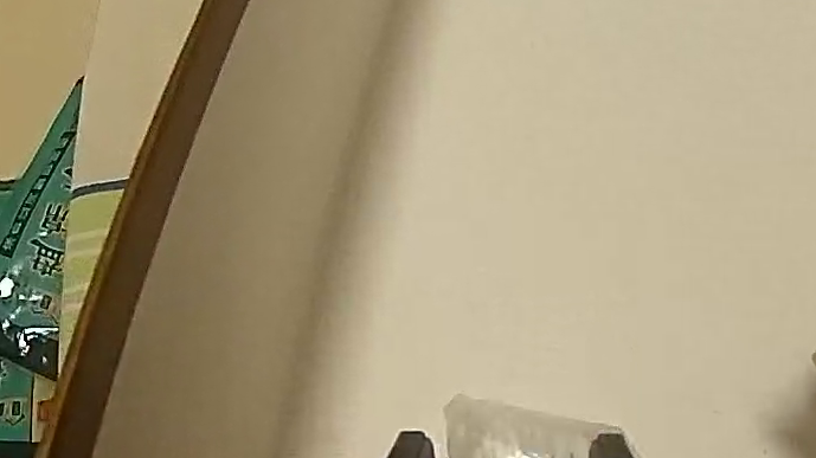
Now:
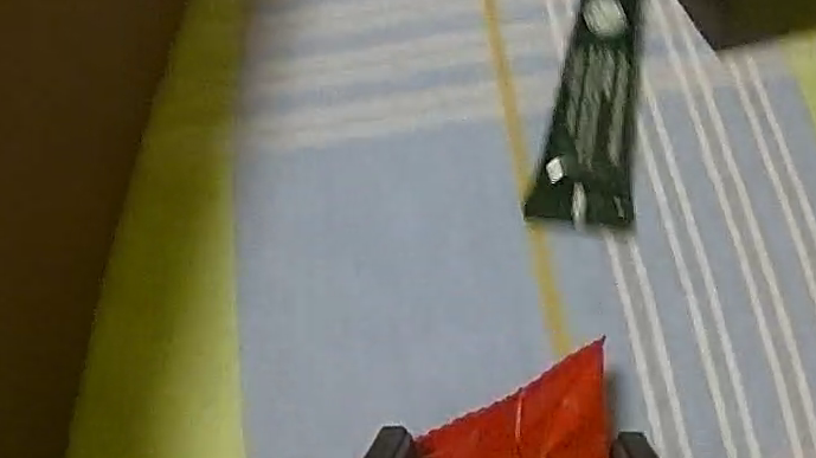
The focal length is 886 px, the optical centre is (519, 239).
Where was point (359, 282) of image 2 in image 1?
out of view
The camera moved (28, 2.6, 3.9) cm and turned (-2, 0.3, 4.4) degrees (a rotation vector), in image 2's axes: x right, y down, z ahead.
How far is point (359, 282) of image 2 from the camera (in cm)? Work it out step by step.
Same point in image 1: out of view, so can't triangulate
Depth ~ 19.7 cm
